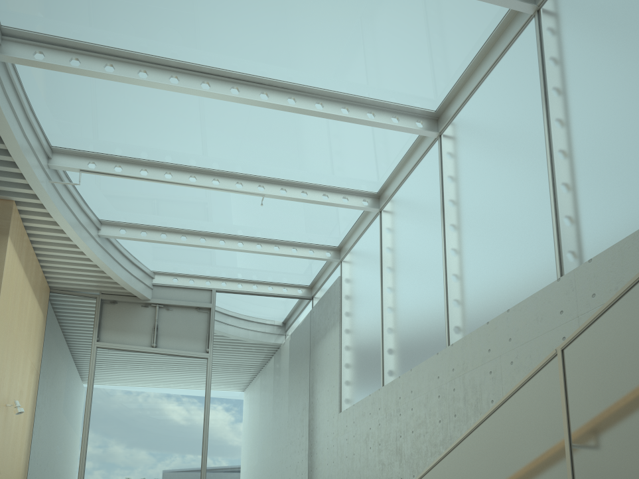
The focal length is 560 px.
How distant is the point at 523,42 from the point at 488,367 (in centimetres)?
292

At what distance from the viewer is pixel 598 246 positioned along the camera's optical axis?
4156 millimetres

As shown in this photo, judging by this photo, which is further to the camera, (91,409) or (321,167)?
(91,409)

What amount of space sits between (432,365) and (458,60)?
10.1 ft

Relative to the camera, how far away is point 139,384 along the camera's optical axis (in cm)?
962

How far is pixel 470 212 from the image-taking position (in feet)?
19.8

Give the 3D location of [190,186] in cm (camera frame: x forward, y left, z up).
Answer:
(785, 166, 64)

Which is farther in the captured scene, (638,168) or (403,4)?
(403,4)

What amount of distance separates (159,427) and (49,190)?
4.25 meters

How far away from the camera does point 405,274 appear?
23.9 ft

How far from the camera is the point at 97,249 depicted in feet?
28.9

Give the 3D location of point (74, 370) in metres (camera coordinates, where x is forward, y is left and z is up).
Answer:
(9.42, 4.18, -2.15)

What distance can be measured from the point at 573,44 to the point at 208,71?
11.1ft

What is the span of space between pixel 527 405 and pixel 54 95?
6163mm

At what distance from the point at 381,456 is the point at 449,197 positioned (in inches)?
126

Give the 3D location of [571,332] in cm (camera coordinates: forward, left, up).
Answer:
(411, -185, -66)

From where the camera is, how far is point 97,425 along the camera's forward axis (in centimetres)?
908

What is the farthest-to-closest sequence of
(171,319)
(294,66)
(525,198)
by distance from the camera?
(171,319) → (294,66) → (525,198)

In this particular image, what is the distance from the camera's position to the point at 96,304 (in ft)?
33.0

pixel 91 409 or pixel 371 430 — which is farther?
pixel 91 409

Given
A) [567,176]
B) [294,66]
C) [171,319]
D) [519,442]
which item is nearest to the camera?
[519,442]

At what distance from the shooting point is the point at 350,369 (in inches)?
338

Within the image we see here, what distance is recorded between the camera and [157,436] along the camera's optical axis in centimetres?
927
